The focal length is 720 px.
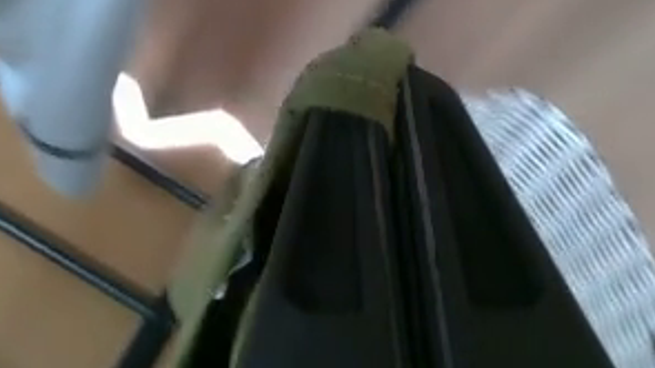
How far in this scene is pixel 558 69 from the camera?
712mm

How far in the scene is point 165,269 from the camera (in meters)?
0.893

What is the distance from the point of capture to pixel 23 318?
2.619ft

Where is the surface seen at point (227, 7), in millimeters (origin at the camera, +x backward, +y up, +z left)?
(-787, 197, 111)

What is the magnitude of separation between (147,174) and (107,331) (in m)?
0.200

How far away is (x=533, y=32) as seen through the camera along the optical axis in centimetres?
68.6

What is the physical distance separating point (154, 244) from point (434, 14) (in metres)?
0.444

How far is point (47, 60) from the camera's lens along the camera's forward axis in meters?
0.523

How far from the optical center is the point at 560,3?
0.654 metres

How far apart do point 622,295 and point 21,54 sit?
0.529 metres

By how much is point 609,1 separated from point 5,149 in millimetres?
692

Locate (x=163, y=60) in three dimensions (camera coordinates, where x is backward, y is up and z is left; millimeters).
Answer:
(-882, 154, 203)

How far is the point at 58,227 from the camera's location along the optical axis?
2.794 feet

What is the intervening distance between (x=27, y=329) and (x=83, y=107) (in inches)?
13.45

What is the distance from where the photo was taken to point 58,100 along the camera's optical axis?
0.557 meters

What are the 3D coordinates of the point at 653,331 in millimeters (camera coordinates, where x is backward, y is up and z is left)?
(-591, -119, -265)

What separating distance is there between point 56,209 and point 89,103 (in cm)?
33.5

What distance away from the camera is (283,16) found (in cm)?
79.3
